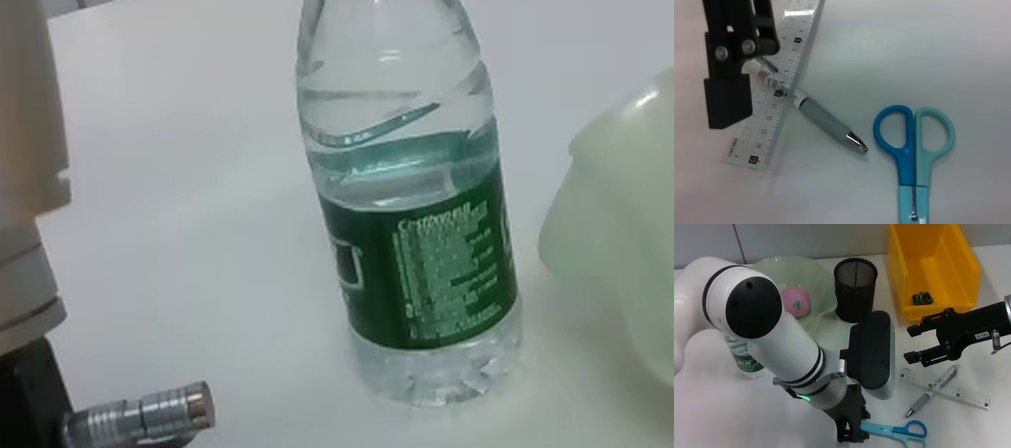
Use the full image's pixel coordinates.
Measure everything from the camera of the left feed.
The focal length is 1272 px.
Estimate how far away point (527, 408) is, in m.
0.42
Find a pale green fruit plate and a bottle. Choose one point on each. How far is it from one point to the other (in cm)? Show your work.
Pale green fruit plate: pixel (660, 144), depth ~ 46.3 cm
Bottle: pixel (407, 144), depth ~ 37.2 cm
Gap in the image plane ~ 9.2 cm
Depth gap = 46.3 - 37.2 = 9.1 cm
Total distance = sqrt(gap in the image plane**2 + depth gap**2) = sqrt(9.2**2 + 9.1**2) = 12.9 cm
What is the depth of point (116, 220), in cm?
57.1
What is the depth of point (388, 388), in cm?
43.0
